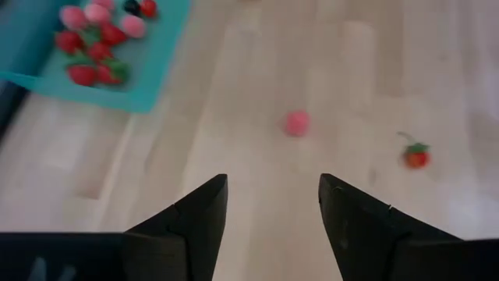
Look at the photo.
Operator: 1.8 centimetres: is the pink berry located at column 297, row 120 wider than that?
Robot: yes
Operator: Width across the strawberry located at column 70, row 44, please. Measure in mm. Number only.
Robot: 37
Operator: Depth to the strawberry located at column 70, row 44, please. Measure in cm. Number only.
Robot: 34.4
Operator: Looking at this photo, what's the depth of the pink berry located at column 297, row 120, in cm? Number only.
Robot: 32.3
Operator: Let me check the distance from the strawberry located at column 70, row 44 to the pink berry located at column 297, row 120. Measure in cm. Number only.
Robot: 32.7
